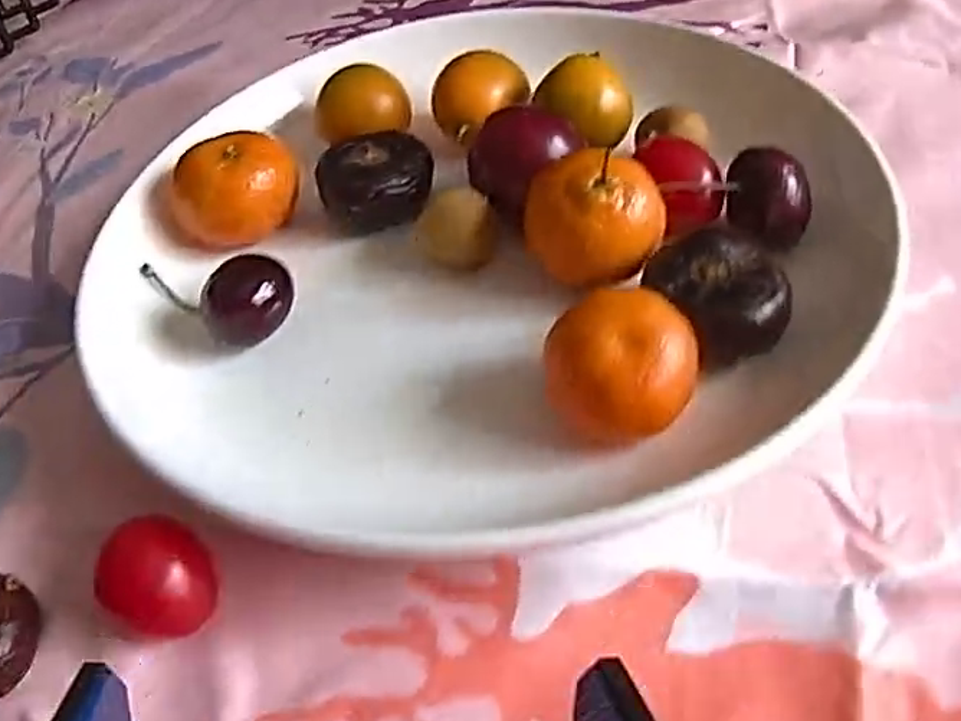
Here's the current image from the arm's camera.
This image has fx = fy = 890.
### If the picture were gradually cropped from its right side, which of the red round fruit at (x=157, y=576) or the tangerine at (x=622, y=354) would survive longer?
the red round fruit

### Sweeping a sheet leftward across the whole view, which ends up covered first: the red round fruit at (x=157, y=576) or the tangerine at (x=622, y=354)?
the tangerine

